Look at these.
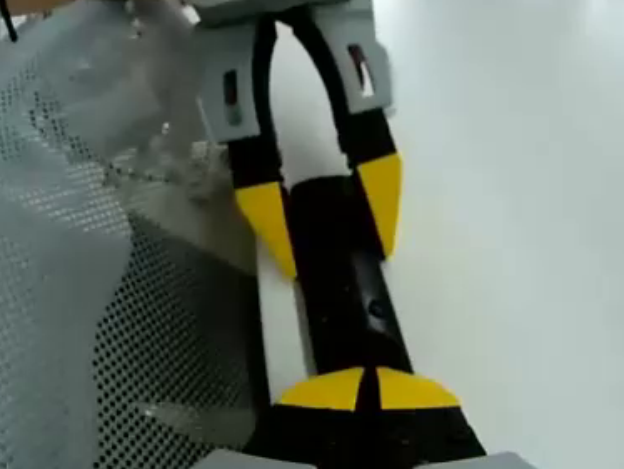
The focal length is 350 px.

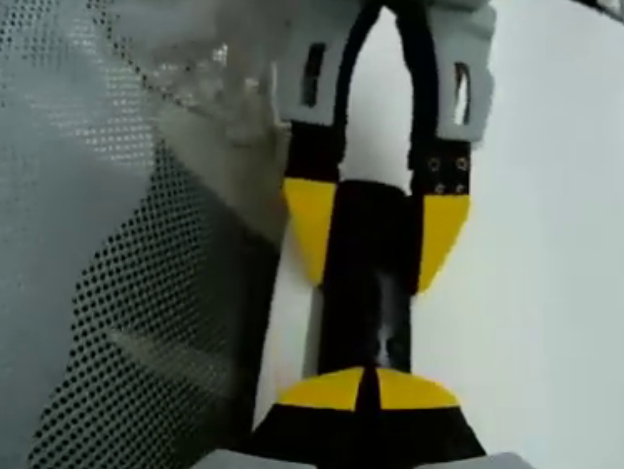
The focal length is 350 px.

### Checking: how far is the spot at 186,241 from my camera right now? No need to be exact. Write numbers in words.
Seventeen centimetres

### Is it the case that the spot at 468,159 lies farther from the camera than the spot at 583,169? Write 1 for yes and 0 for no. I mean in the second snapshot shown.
0

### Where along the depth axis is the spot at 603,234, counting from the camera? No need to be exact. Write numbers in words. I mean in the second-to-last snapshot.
Fifteen centimetres

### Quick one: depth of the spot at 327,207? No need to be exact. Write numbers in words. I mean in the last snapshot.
Fourteen centimetres

